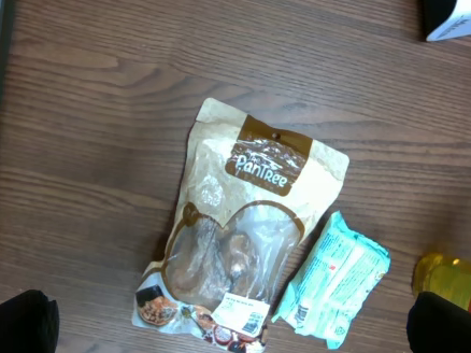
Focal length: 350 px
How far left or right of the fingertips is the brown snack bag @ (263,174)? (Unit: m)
right 0.041
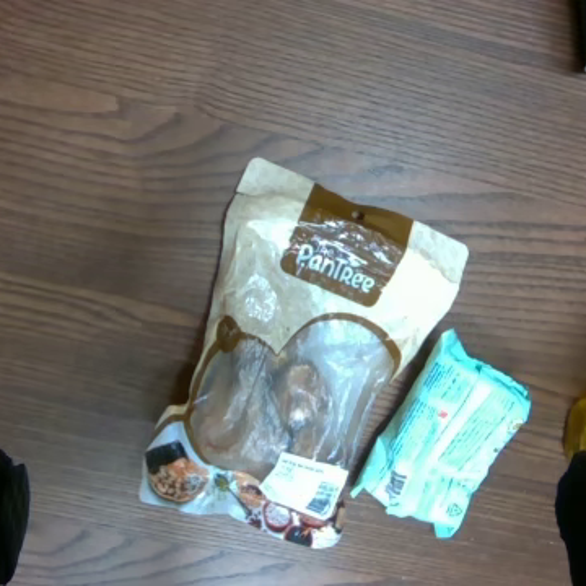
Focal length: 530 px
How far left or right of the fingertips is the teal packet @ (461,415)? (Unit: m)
right 0.120
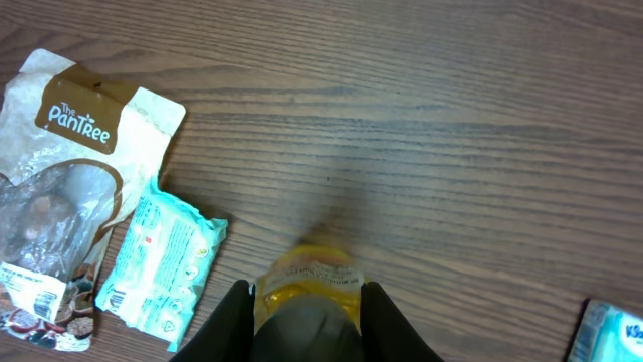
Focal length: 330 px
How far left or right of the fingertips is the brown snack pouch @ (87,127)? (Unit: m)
left 0.193
